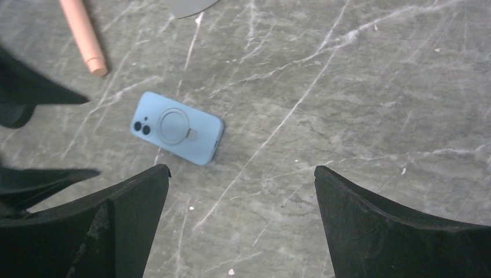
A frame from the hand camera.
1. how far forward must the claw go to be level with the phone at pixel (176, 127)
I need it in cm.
17.7 cm forward.
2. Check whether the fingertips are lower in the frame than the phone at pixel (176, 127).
Yes.
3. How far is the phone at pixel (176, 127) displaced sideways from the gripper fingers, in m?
About 0.107 m left.
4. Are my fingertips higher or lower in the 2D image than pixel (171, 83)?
In the 2D image, the fingertips appear lower than pixel (171, 83).
